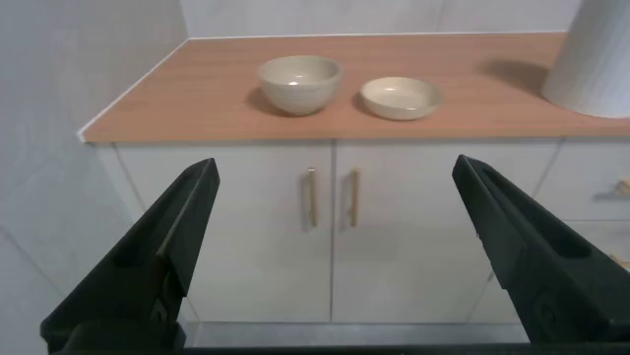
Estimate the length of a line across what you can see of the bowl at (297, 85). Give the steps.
Actual size: about 12.4 cm
Edges: (262, 88), (339, 82)
Size in the image = sqrt((339 - 262)^2 + (88 - 82)^2) = 77 px
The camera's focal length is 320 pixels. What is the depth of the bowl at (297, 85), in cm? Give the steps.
Depth = focal length * actual size / size in the image = 320 * 12.4 / 77 = 51.5 cm
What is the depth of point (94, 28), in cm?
53.1
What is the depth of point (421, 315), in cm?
96.4
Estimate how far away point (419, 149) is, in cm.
54.5
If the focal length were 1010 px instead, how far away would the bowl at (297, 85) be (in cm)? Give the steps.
Depth = focal length * actual size / size in the image = 1010 * 12.4 / 77 = 162.6 cm
